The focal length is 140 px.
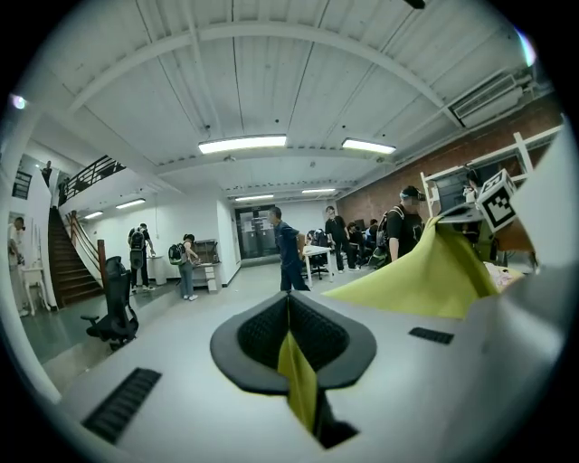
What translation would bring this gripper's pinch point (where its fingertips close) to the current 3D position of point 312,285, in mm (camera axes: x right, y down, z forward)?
(542, 1202, 2611)

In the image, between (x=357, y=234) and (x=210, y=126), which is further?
(x=357, y=234)

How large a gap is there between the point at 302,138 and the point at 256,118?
94.3cm

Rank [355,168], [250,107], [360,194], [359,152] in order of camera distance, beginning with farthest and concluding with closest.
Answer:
1. [360,194]
2. [355,168]
3. [359,152]
4. [250,107]

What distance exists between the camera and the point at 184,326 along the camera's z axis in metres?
1.41

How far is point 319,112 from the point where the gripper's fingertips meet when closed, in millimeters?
2345

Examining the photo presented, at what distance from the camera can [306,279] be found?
10.084ft

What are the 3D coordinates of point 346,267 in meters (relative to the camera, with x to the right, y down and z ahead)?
(1.706, 1.160, 3.572)

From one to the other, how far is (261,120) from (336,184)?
12.519ft

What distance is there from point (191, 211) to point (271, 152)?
2.58 metres

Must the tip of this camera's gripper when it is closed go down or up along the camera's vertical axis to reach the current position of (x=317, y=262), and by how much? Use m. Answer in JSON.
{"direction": "down", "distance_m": 0.866}

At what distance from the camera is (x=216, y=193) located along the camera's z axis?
340.4 cm

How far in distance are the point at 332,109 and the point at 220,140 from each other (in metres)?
1.63

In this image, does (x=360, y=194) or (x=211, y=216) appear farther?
(x=360, y=194)

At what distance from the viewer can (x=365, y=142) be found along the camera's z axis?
1.85m

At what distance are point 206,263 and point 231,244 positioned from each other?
1428mm

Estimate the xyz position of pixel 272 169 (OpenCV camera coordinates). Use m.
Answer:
(-0.357, -1.465, 3.336)

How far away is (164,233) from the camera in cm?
295.1

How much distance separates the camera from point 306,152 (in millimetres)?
2503

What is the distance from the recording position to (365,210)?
14.967 feet

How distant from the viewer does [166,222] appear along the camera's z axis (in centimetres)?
299.4

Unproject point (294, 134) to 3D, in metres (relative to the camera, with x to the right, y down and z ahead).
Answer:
(0.135, -1.589, 2.077)

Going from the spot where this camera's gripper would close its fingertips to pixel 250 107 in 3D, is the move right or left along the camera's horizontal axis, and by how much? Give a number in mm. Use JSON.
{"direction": "left", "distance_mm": 478}

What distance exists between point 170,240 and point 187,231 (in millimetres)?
577

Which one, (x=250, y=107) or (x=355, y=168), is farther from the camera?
(x=355, y=168)

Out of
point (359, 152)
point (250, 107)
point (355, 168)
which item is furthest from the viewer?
point (355, 168)

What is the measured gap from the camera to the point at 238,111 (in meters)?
1.42
